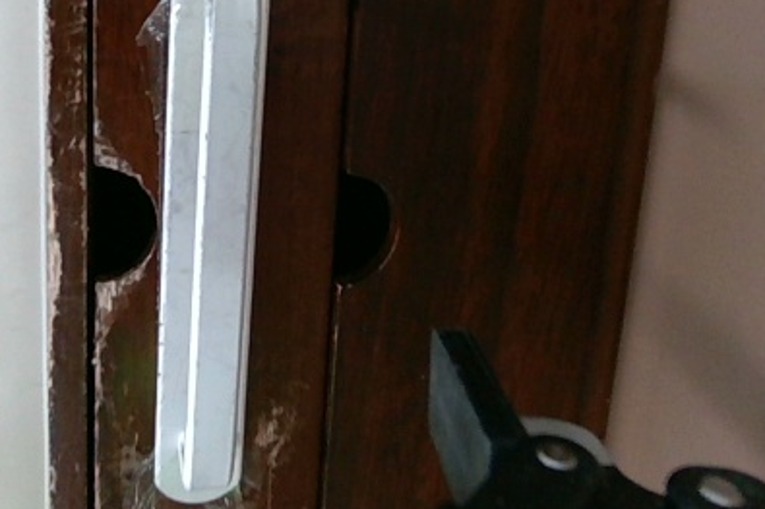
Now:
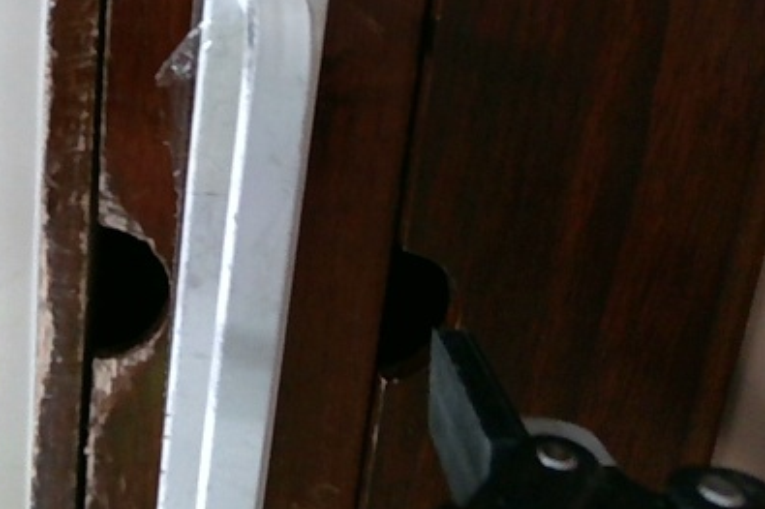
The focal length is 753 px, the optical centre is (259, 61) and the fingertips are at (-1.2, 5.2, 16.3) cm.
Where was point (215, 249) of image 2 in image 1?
[191, 179]
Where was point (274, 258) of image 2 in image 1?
[239, 169]
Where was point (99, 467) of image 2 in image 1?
[105, 375]
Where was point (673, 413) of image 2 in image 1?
[582, 301]
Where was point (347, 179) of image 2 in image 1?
[298, 116]
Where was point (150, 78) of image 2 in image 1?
[131, 39]
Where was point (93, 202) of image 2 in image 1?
[89, 145]
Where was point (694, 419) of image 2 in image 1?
[601, 306]
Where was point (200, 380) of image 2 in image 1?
[185, 292]
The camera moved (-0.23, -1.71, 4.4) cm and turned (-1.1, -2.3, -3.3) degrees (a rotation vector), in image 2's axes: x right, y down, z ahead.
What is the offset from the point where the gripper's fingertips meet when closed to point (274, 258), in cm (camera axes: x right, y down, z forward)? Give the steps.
Same point in image 1: (239, 169)
Lens distortion: small
Corrected for the turn = (239, 169) rotated by (1.1, 2.3, 3.3) degrees = (263, 154)
Shift in y = 154 − 258 = -104 px
Pixels from centre = 154 − 61 = 93 px
Depth = (focal length × move down − pixels from centre × move ahead) / shift = (753 × (-1.71) − 93 × 4.4) / (-104) = (-1287.63 − 409.2) / (-104) = -1696.83 / (-104) = 16.3 cm
Right of the camera = (x − centre x) × depth / focal length = (274 − 259) × 16.3 / 753 = 0.3 cm
Down from the camera = (y − centre y) × depth / focal length = (258 − 61) × 16.3 / 753 = 4.3 cm
Offset = (right, down, depth) − fingertips = (0.3, 4.3, 16.3) − (-1.2, 5.2, 16.3) = (1.5, -0.9, 0.0) cm
Would closing now pinch that exact spot? yes
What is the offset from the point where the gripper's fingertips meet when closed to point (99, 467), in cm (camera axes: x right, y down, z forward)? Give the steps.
Same point in image 1: (105, 375)
Lens distortion: small
Corrected for the turn = (105, 375) rotated by (1.1, 2.3, 3.3) degrees = (120, 347)
Shift in y = 347 − 467 = -120 px
Pixels from centre = 347 − 61 = 286 px
Depth = (focal length × move down − pixels from centre × move ahead) / shift = (753 × (-1.71) − 286 × 4.4) / (-120) = (-1287.63 − 1258.4) / (-120) = -2546.03 / (-120) = 21.2 cm
Right of the camera = (x − centre x) × depth / focal length = (99 − 259) × 21.2 / 753 = -4.5 cm
Down from the camera = (y − centre y) × depth / focal length = (467 − 61) × 21.2 / 753 = 11.4 cm
Offset = (right, down, depth) − fingertips = (-4.5, 11.4, 21.2) − (-1.2, 5.2, 16.3) = (-3.3, 6.2, 4.9) cm
Would closing now pinch that exact spot? no
